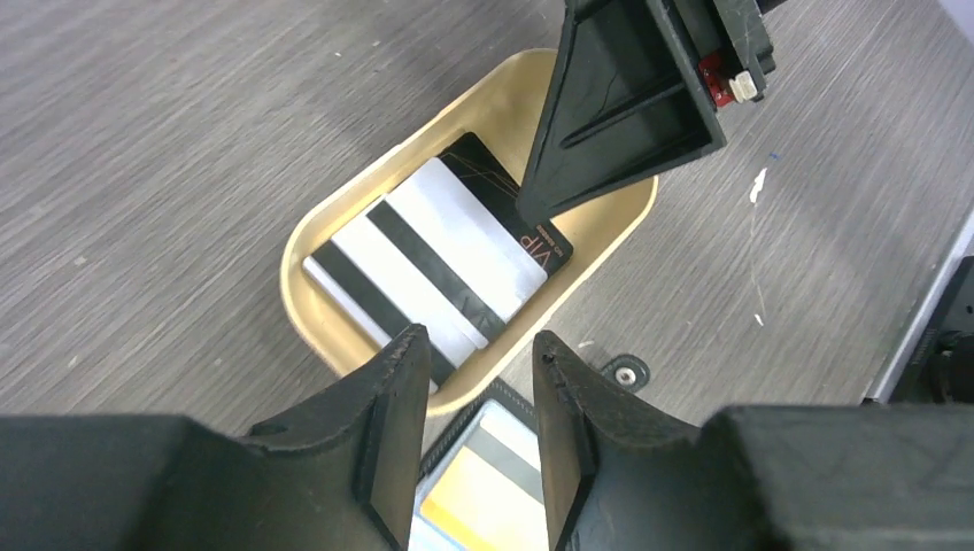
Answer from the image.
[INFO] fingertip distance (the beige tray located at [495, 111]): 15.6 centimeters
